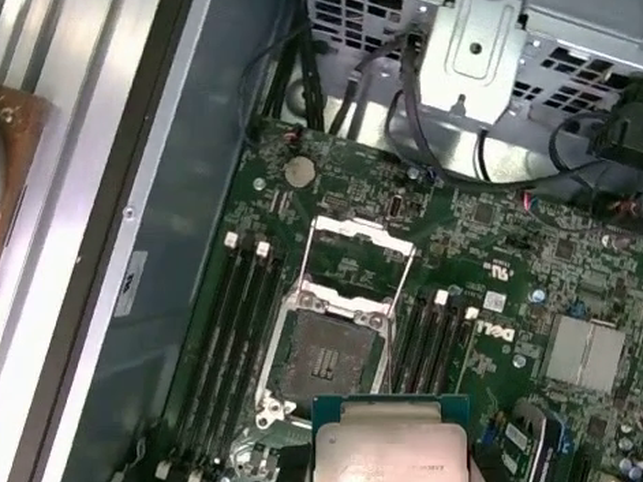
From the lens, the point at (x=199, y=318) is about 0.353 m away.
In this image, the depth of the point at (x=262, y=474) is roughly 0.343 m.
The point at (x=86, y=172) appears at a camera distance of 0.385 m.
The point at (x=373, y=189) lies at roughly 0.354 m from the camera.
